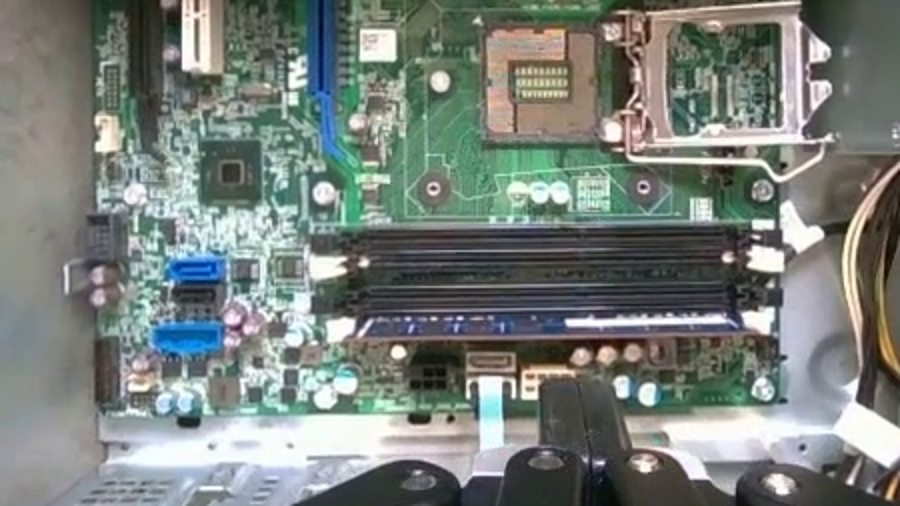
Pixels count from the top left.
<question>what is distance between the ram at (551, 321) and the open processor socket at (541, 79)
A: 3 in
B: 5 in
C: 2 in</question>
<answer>A</answer>
